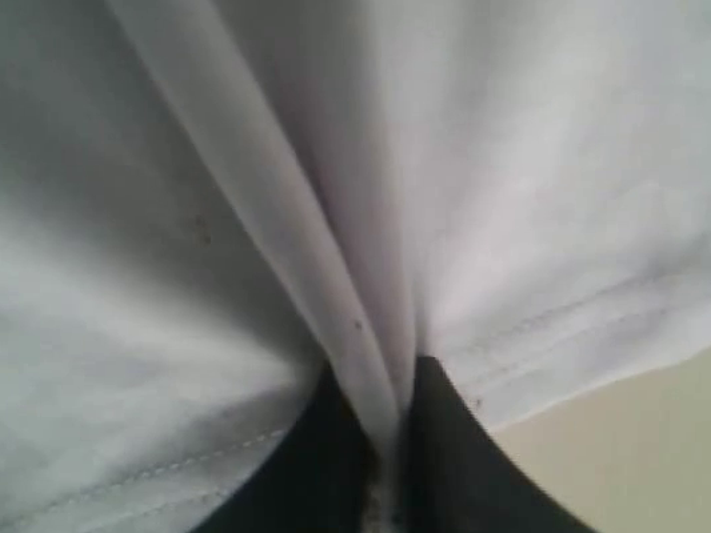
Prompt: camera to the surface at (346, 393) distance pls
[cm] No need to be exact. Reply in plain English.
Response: The z-distance from the camera to the surface at (346, 393) is 10 cm.

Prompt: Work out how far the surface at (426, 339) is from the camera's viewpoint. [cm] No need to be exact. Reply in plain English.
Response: The surface at (426, 339) has a depth from the camera of 12 cm.

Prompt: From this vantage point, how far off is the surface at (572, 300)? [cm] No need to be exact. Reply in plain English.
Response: The camera is separated from the surface at (572, 300) by 13 cm.

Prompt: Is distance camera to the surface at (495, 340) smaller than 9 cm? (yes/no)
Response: no

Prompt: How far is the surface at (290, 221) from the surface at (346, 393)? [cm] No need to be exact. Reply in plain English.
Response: Going straight from the surface at (290, 221) to the surface at (346, 393) covers 3 cm.

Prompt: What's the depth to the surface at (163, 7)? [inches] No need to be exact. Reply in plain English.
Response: The surface at (163, 7) has a depth from the camera of 3 in.

